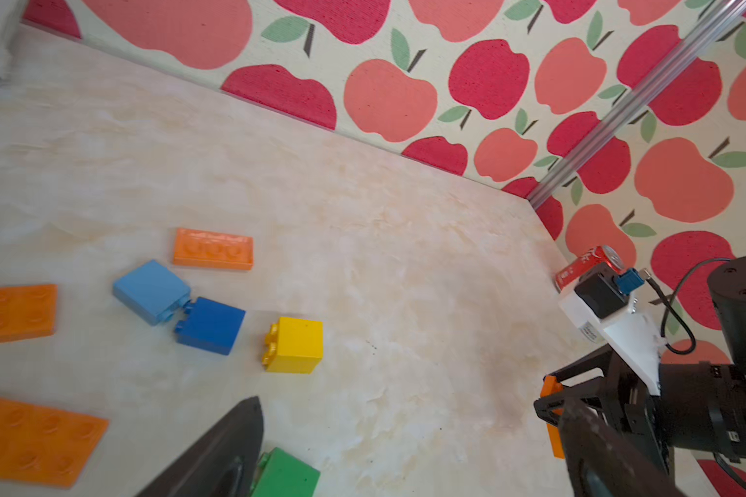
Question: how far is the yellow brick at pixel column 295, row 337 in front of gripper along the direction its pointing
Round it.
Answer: 14 cm

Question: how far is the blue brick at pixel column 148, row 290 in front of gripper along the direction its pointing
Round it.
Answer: 14 cm

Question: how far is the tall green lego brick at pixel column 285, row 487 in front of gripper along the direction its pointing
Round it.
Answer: 6 cm

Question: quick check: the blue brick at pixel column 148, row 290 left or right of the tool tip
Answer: Left

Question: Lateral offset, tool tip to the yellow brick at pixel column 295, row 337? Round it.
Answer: 10 cm to the left

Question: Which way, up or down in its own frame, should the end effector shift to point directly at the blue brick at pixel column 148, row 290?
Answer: Down

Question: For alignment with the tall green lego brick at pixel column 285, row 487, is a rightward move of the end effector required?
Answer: Nope

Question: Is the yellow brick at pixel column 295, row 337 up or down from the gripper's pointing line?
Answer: Down

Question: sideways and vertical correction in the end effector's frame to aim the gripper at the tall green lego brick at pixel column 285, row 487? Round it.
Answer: 9 cm to the left, then 16 cm down

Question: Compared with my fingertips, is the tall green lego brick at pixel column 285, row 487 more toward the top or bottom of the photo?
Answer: Bottom

